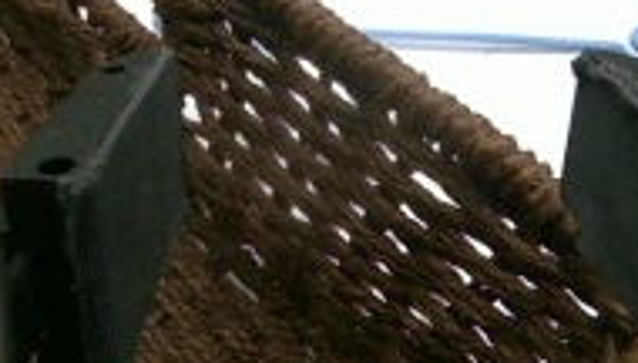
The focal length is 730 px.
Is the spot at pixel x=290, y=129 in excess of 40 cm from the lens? No.
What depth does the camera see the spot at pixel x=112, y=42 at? 22.8 cm.
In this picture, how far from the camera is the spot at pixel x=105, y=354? 8.5 cm.
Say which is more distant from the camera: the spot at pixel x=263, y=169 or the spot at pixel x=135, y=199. The spot at pixel x=263, y=169.
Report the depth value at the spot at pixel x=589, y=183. 10.5 cm.
